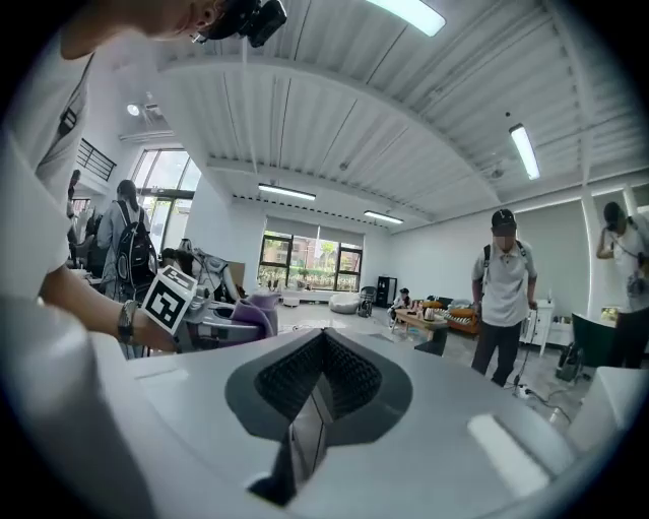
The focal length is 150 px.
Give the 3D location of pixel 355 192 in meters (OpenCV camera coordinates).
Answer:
(0.663, -1.407, 3.016)

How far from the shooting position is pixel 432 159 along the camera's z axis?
1812 millimetres

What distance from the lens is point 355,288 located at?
5.25m

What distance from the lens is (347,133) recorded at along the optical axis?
1.68 metres

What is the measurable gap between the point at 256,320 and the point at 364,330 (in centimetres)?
296.8

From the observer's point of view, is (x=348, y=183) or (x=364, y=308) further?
(x=364, y=308)

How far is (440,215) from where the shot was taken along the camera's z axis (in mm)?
3410

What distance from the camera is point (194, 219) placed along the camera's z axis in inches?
142.96

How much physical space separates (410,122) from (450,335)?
3517mm

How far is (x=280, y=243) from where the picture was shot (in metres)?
4.66

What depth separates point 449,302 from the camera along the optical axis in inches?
118.59

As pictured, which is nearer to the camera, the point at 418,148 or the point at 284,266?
the point at 418,148

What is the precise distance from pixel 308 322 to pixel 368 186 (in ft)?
10.06

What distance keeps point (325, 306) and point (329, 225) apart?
2.52m

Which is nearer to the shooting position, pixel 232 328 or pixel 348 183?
pixel 232 328

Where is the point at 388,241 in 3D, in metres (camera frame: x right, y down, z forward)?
(2.432, -0.685, 5.542)

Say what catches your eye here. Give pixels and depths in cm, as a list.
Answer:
- cloth (254, 315): 23.4 cm

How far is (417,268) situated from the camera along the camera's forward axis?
414.6 cm
